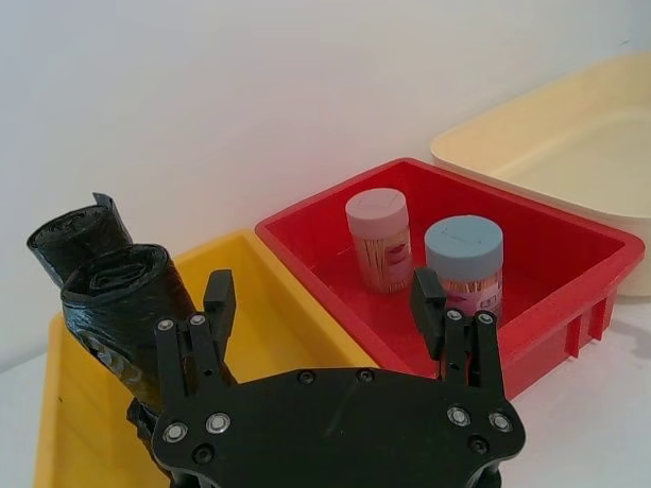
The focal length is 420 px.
the yellow bin near x=283, y=305 further from lens than the garbage bag near x=123, y=305
(yes/no)
Answer:
Yes
the depth at point x=39, y=186?
Answer:
About 33.7 centimeters from the camera.
Give the 3D distance separating the garbage bag near x=123, y=305 and the yellow bin near x=283, y=305.
Answer:
roughly 18.3 centimeters
Find the difference in distance from the camera, point x=267, y=45 versus point x=24, y=205.
Answer:
By about 6.3 centimeters.
Distance from camera to point x=579, y=448: does it exceed 60 centimeters? (yes/no)
Answer:
No
How far does point x=603, y=396 lie from the point of view of this shot?
Answer:
27.0 centimeters, roughly.
